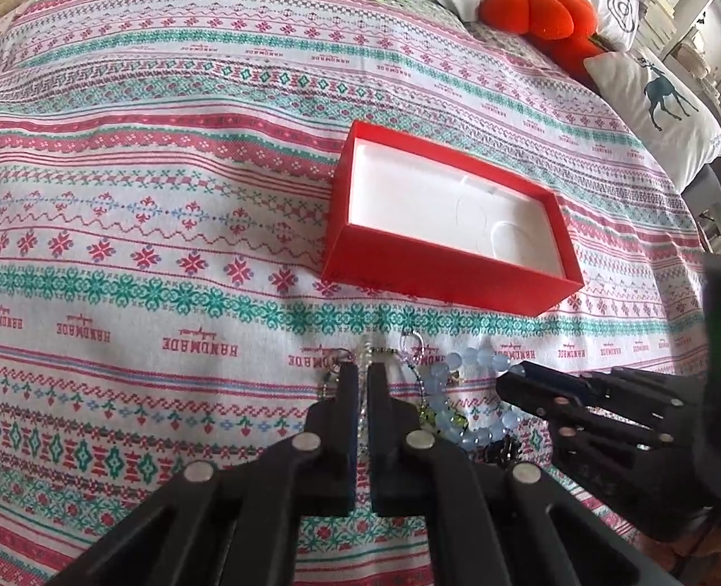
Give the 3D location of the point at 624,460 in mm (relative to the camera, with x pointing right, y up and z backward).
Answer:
(109, -70, -99)

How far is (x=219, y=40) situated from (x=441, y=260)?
1.083 ft

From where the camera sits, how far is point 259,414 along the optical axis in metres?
0.165

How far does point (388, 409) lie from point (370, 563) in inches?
4.74

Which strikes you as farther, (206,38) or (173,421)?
(206,38)

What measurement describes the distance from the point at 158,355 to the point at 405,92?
12.88 inches

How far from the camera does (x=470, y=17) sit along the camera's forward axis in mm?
600

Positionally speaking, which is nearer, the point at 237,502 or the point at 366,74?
the point at 237,502

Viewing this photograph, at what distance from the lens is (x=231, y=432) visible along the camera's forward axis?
15.6 cm

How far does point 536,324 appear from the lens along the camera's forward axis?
0.257 metres

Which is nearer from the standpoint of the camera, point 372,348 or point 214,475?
point 214,475

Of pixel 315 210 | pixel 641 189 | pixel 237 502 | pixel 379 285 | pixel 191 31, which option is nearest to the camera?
pixel 237 502

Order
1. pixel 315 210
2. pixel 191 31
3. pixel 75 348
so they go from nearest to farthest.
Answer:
pixel 75 348 < pixel 315 210 < pixel 191 31

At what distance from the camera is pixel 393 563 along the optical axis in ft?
0.471

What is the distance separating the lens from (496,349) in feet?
0.760

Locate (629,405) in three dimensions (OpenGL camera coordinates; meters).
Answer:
(0.152, -0.065, -0.144)

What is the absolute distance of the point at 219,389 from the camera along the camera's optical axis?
16.2 centimetres

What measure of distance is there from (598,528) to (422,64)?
1.449ft

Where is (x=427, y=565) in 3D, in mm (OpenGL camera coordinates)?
(36, -149, -143)

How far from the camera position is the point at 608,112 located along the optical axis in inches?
15.65

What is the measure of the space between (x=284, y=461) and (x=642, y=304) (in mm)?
454

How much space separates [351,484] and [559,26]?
0.917m

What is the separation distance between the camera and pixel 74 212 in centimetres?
15.1
